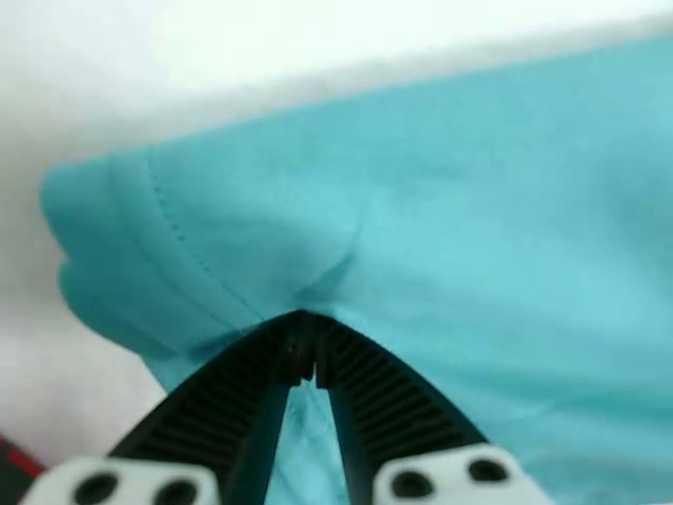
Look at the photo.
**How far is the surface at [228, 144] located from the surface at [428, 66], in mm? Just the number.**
47

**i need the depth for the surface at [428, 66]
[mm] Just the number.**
103

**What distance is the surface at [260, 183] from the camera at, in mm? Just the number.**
110

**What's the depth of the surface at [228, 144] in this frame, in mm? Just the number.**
106

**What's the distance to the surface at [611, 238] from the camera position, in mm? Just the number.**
124

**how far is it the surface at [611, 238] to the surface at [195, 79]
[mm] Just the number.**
109

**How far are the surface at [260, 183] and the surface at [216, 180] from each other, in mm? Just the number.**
10

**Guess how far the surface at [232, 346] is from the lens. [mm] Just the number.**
111

